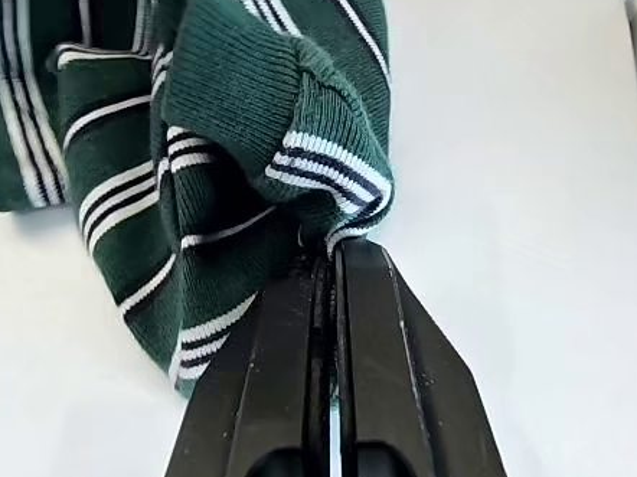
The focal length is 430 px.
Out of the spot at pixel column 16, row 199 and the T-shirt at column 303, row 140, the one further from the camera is the spot at pixel column 16, row 199.
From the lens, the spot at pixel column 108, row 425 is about 12 centimetres away.
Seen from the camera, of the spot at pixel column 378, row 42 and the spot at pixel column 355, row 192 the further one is the spot at pixel column 378, row 42.
